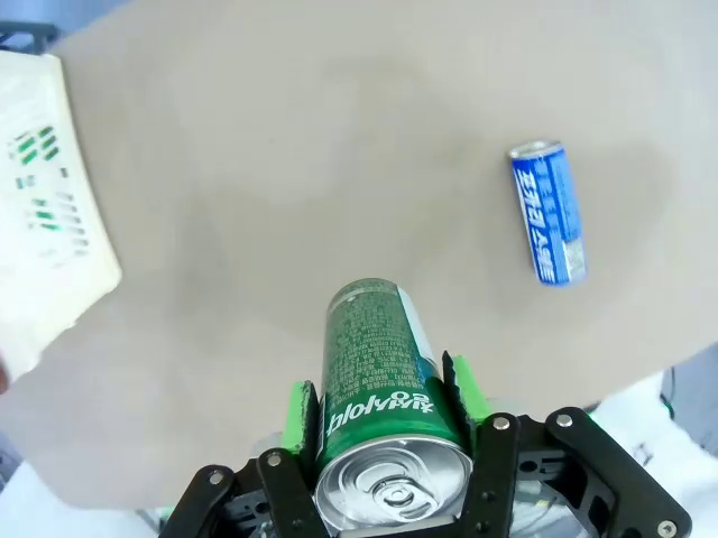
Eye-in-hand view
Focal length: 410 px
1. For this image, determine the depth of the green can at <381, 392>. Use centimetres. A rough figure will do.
13
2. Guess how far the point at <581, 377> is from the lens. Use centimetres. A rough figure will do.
46
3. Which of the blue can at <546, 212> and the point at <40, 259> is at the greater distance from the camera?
blue can at <546, 212>
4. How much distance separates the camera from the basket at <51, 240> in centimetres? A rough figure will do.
27
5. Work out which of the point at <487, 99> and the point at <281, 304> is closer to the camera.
point at <487, 99>
